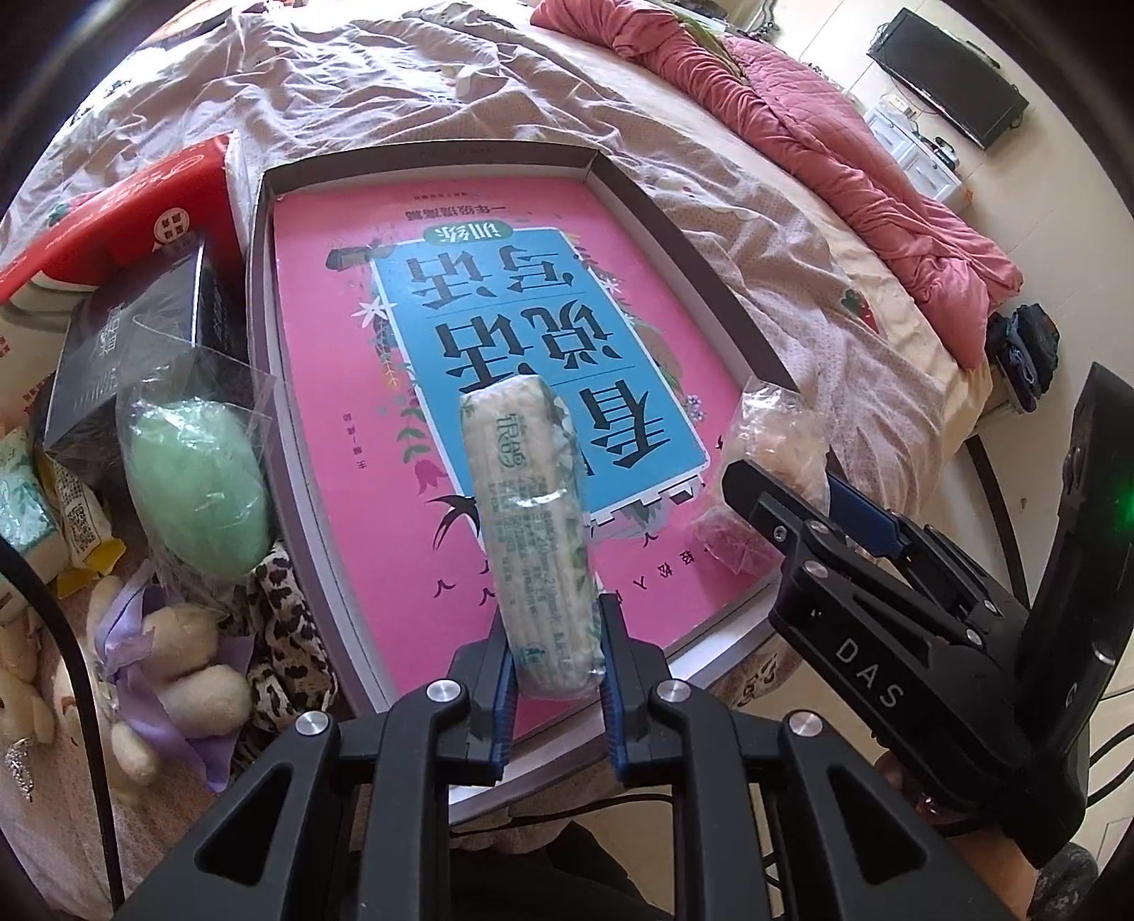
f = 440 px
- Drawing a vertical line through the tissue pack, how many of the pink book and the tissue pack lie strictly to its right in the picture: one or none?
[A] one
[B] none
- [B]
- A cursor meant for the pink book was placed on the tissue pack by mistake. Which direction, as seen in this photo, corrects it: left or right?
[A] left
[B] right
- [A]
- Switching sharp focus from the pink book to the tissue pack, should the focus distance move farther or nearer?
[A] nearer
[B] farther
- [A]
